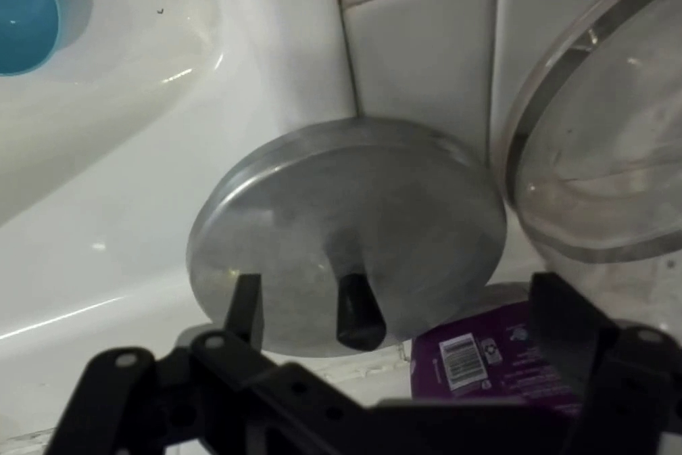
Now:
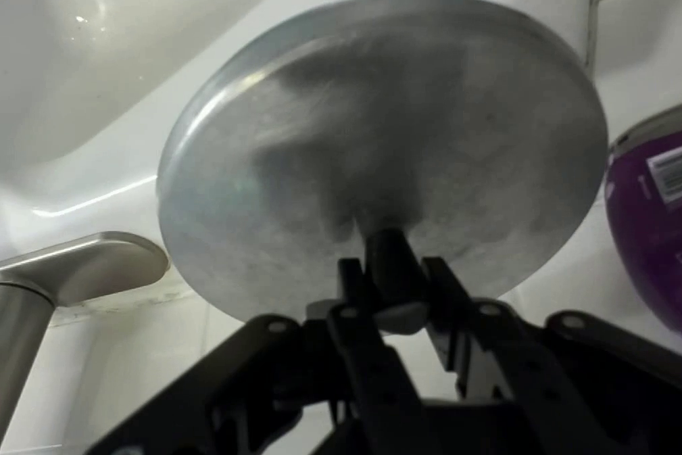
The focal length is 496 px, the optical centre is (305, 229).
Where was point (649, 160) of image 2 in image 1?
[441, 344]
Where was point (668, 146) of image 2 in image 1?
[454, 333]
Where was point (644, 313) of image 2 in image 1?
out of view
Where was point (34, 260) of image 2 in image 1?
out of view
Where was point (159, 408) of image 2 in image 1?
on the gripper
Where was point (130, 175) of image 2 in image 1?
out of view
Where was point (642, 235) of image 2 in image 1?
hidden
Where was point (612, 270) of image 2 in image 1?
hidden
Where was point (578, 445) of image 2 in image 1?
on the gripper
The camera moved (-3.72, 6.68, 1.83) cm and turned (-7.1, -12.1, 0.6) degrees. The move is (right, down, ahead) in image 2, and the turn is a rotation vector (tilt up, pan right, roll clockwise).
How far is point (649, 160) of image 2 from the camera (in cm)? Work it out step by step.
Same point in image 1: (441, 344)
Lens distortion: small
Corrected for the turn = (441, 344) rotated by (7.1, 12.1, -0.6) degrees = (559, 285)
Shift in y = 285 − 160 = 125 px
Pixels from centre = 285 − 229 = 56 px
Depth = (focal length × move down − pixels from centre × move ahead) / shift = (496 × 6.68 − 56 × 1.83) / 125 = (3313.28 − 102.48) / 125 = 3210.8 / 125 = 25.7 cm
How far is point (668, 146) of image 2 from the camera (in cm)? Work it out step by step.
Same point in image 1: (454, 333)
Lens distortion: small
Corrected for the turn = (454, 333) rotated by (7.1, 12.1, -0.6) degrees = (575, 274)
Shift in y = 274 − 146 = 128 px
Pixels from centre = 274 − 229 = 45 px
Depth = (focal length × move down − pixels from centre × move ahead) / shift = (496 × 6.68 − 45 × 1.83) / 128 = (3313.28 − 82.35) / 128 = 3230.93 / 128 = 25.2 cm
